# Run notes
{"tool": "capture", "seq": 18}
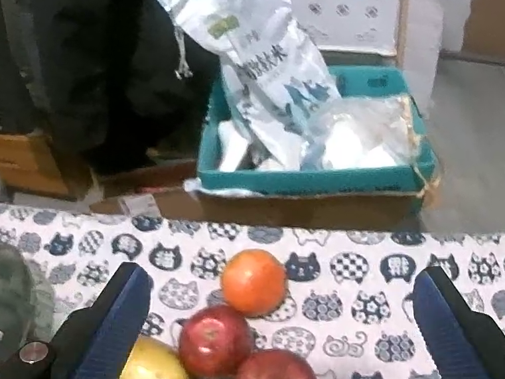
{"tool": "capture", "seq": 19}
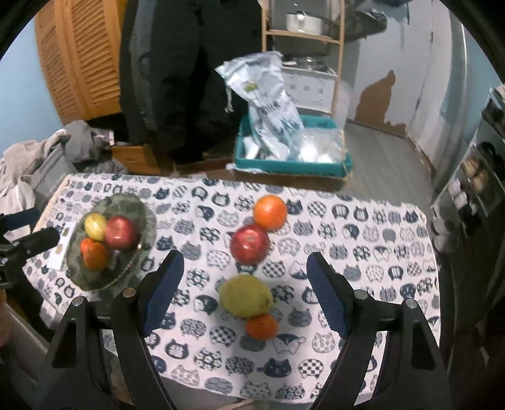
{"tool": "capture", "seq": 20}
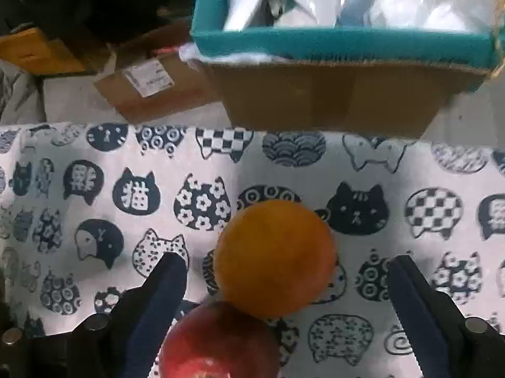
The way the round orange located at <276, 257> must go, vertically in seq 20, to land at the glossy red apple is down.
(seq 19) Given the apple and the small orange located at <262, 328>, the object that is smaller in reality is the small orange.
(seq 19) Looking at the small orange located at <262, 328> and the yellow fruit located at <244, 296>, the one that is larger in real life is the yellow fruit.
